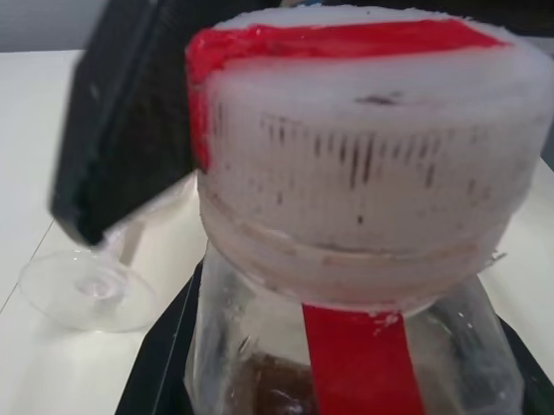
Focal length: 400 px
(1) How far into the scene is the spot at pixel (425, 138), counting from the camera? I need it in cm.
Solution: 5.8 centimeters
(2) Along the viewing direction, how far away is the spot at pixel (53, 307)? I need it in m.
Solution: 0.221 meters
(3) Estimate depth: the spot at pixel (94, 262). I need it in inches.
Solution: 7.9 inches
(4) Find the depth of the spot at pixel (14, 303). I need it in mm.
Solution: 243 millimeters
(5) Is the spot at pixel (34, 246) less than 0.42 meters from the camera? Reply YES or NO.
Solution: YES
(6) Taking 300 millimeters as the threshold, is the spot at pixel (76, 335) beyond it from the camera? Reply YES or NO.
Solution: NO
